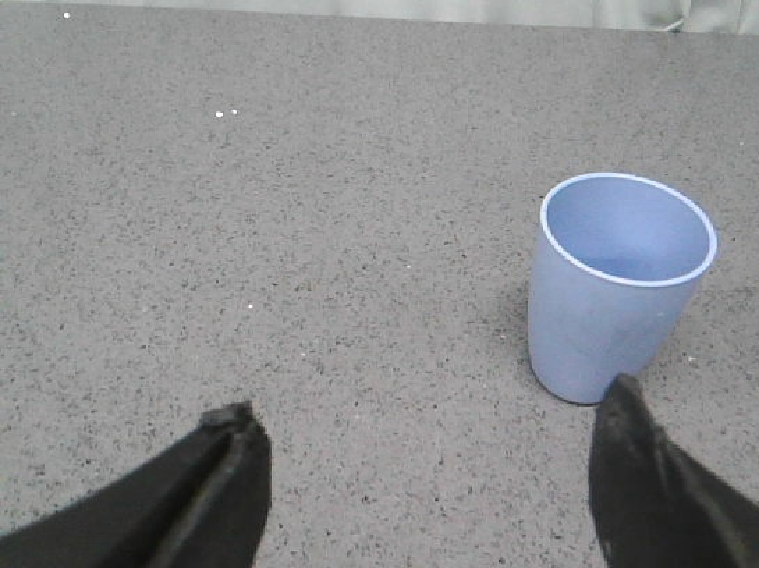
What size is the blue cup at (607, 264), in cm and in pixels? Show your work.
Actual span ≈ 11.8 cm
Opposite edges: (539, 380), (656, 182)
Span in pixels = √((656 − 539)² + (380 − 182)²) = 230 px
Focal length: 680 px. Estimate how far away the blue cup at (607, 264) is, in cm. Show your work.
Distance = focal length × actual span / span in pixels = 680 × 11.8 / 230 = 34.9 cm
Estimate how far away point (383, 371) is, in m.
0.38
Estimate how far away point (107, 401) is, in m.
0.35
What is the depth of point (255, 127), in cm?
52.8
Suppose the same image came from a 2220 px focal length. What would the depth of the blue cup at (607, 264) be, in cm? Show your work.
Distance = focal length × actual span / span in pixels = 2220 × 11.8 / 230 = 113.9 cm
